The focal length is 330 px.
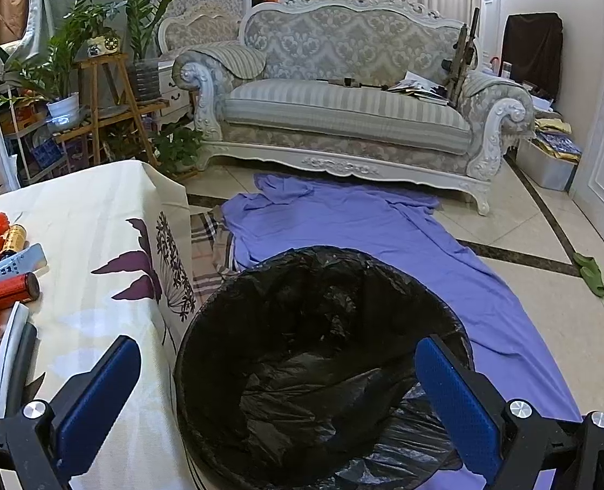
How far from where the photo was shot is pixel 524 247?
137.6cm

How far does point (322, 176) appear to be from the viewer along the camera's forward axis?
5.744 ft

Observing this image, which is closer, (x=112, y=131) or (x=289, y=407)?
(x=289, y=407)

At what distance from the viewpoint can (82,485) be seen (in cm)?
11.1

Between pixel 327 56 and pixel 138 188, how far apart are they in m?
1.92

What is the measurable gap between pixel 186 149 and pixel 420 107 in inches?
45.31

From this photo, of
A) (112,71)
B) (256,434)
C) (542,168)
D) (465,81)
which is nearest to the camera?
(256,434)

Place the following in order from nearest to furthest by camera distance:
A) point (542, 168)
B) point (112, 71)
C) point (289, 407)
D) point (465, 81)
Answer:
point (289, 407) → point (112, 71) → point (465, 81) → point (542, 168)

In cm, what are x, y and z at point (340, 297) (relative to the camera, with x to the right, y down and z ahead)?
(4.6, 6.1, 38.6)

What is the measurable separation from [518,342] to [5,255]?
4.171ft

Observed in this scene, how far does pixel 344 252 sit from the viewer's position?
369 mm

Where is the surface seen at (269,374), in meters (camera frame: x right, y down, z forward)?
(-0.039, 0.159, 0.385)

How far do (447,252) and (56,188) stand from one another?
132.5 centimetres

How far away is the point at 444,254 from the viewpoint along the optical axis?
4.204 feet

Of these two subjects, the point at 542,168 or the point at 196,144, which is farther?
the point at 542,168

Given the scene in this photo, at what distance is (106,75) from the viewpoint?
3.898 feet

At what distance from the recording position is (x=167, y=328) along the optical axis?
260 millimetres

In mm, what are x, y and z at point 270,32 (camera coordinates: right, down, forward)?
(-184, -1419, 1891)

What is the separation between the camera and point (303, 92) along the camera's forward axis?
4.945ft

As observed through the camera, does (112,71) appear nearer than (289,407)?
No

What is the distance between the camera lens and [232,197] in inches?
62.54

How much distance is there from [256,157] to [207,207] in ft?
1.36

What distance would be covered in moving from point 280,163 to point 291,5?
4.064 feet
